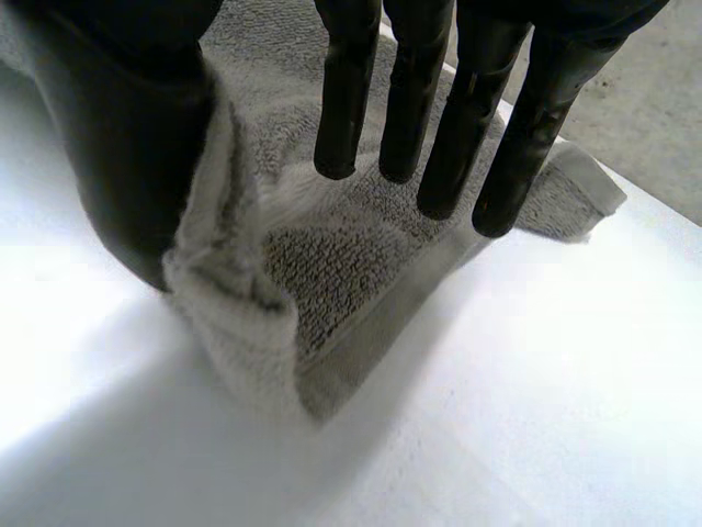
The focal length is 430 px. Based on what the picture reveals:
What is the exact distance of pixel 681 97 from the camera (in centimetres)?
49.9

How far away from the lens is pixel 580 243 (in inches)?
16.45

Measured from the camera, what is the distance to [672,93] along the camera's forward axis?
0.502 metres

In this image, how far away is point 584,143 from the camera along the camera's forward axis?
1.872 feet

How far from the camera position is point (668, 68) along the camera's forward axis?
49.6cm
